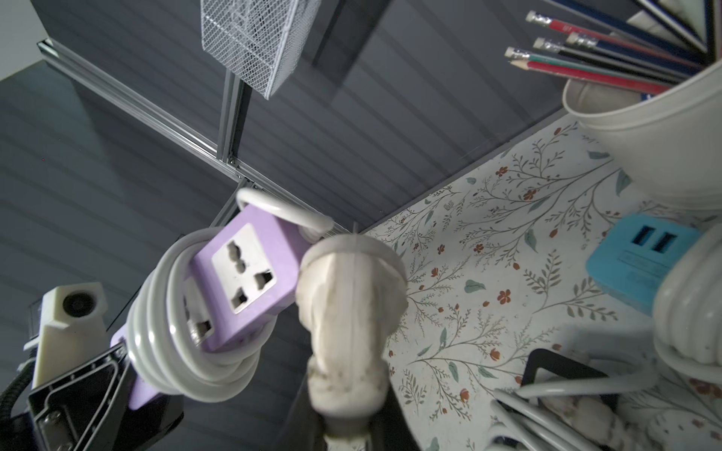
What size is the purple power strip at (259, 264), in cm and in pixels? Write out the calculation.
Actual span ≈ 6.6 cm
Opposite edges: (209, 313), (298, 226)
Span in the image = √((298 - 209)² + (313 - 226)²) = 124 px
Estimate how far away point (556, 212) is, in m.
0.285
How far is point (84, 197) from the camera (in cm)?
59.2
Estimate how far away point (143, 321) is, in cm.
12.5
